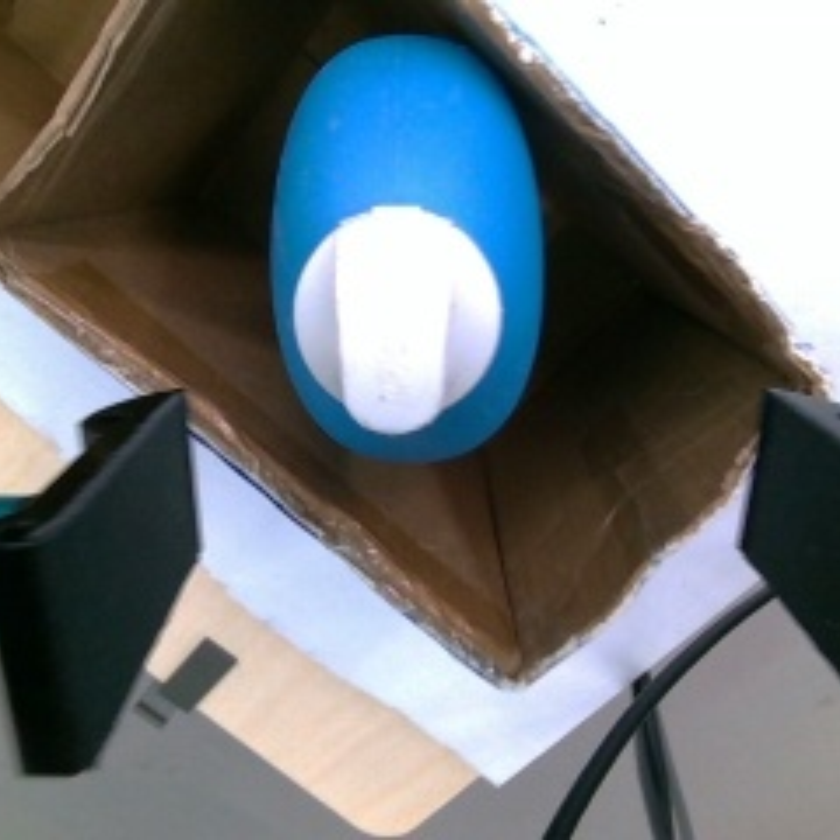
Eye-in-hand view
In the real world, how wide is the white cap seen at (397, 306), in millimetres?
Approximately 32 millimetres
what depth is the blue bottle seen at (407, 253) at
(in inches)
Approximately 4.3 inches
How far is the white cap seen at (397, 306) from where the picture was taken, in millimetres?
Approximately 108 millimetres
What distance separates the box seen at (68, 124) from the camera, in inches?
Approximately 5.6 inches
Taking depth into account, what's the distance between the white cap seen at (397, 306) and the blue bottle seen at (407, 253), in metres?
Approximately 0.008 metres
